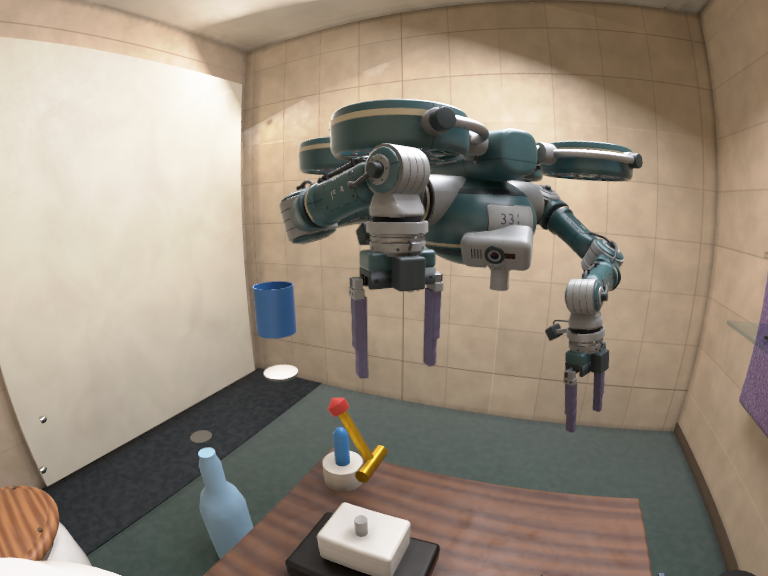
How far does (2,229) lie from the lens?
1.076 meters

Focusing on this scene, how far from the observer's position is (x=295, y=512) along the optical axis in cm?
53.0

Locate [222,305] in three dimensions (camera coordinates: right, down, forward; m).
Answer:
(-1.139, 0.123, 2.523)

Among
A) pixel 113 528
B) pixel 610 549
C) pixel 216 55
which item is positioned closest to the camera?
pixel 610 549

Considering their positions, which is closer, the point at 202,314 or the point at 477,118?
the point at 477,118

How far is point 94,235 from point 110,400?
0.909 meters

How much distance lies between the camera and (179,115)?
6.439 feet

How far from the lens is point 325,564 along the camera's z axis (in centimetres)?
39.6

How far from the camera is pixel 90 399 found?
1.562 m

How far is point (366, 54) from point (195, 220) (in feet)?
5.056

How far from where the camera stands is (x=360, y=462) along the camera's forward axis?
61.2 centimetres

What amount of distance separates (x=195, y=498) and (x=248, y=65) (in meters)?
2.944

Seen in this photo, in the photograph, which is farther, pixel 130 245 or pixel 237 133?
pixel 237 133

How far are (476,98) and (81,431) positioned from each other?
288.4 centimetres

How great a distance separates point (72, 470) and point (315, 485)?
1863mm

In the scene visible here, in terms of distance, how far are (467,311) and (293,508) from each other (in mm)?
1846

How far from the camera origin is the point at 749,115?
3.457 ft

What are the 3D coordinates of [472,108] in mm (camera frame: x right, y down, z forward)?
(509, -1032, 1985)

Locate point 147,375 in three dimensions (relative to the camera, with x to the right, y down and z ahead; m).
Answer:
(-1.415, 0.524, 1.938)

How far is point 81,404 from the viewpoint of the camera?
150.6cm

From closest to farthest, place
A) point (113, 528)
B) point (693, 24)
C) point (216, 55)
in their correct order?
point (113, 528)
point (693, 24)
point (216, 55)

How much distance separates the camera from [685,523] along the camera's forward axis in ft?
3.695

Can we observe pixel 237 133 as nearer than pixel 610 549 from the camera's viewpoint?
No
